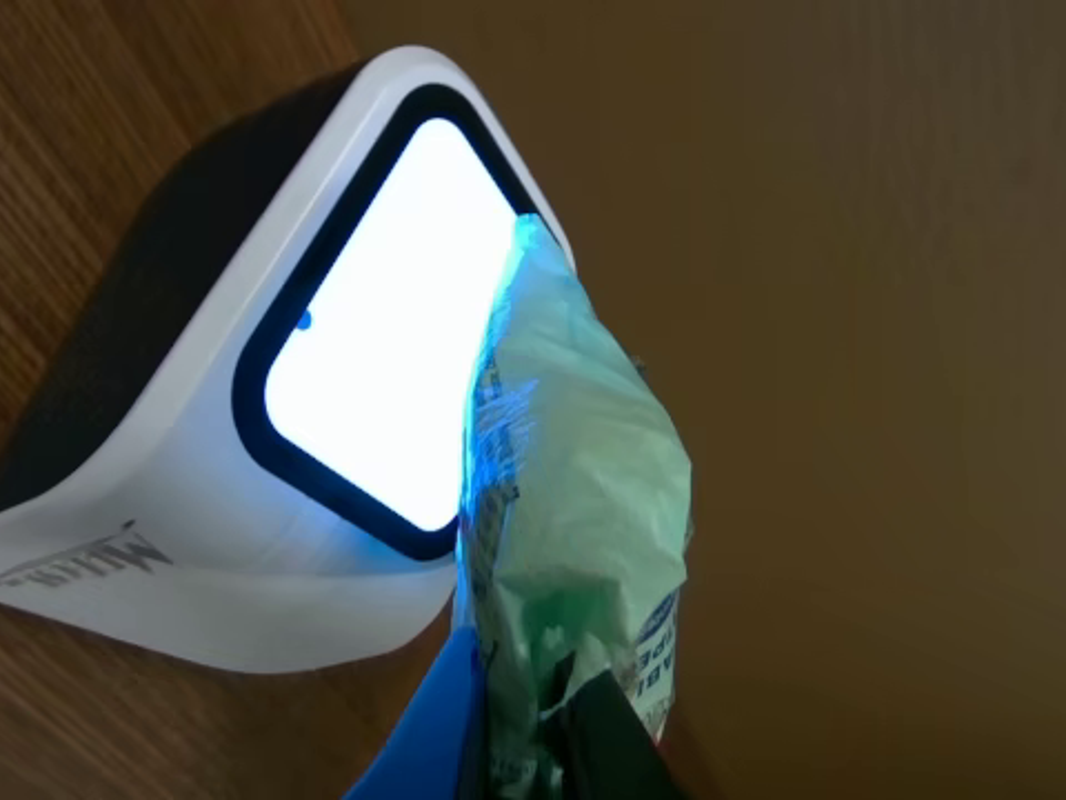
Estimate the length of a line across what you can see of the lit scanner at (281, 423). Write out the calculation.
True size ~ 13.5 cm
Opposite edges: (145, 648), (481, 98)
Size in the image = sqrt((481 - 145)**2 + (648 - 98)**2) = 645 px
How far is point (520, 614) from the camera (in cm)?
8.3
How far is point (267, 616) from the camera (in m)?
0.14
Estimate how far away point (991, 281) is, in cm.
24.9
